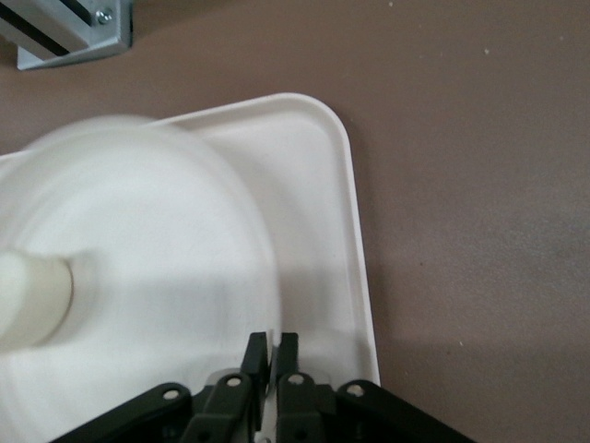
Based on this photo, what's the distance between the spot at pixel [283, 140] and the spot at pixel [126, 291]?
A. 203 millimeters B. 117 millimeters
B
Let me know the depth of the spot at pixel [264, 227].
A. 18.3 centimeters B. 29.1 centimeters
A
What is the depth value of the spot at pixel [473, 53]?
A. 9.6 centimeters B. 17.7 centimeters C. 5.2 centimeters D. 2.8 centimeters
B
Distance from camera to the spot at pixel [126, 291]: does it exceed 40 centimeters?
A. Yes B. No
B
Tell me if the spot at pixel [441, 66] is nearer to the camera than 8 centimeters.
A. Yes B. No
B
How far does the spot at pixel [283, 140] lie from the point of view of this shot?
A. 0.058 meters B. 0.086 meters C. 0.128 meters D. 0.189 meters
D
